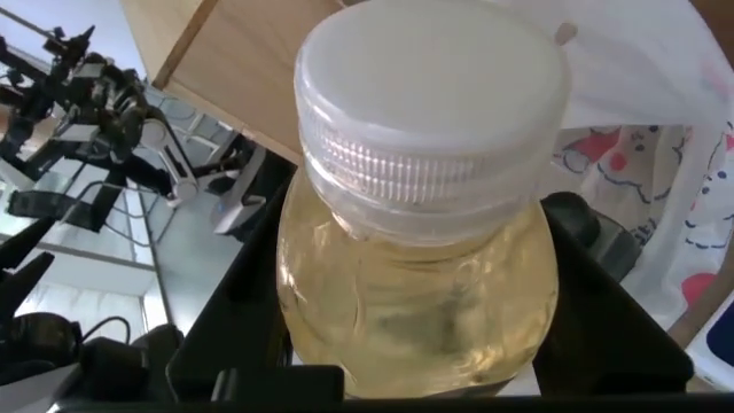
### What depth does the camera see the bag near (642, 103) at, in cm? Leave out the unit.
27.8

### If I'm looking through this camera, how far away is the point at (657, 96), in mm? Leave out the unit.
266

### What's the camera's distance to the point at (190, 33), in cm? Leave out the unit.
52.6

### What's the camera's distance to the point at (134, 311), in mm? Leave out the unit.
2588

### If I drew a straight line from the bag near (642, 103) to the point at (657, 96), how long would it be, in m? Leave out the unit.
0.012

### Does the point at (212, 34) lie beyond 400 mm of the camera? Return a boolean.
true

